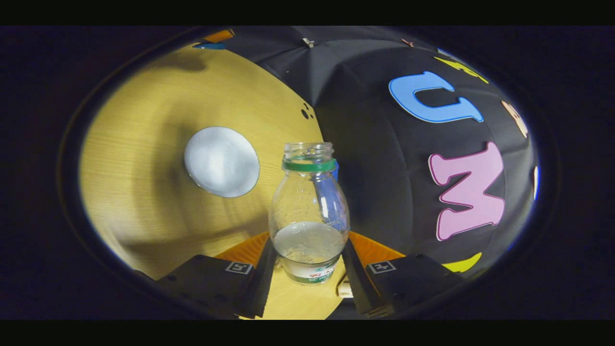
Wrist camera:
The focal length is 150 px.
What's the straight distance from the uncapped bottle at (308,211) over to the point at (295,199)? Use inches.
Estimated: 0.5 in.

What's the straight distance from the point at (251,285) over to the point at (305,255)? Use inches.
Estimated: 2.1 in.

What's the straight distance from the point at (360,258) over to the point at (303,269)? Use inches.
Estimated: 2.0 in.

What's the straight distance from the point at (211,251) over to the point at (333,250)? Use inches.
Estimated: 4.8 in.

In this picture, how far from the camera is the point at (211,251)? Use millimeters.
Depth: 108 mm.

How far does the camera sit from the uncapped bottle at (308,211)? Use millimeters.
95 mm.

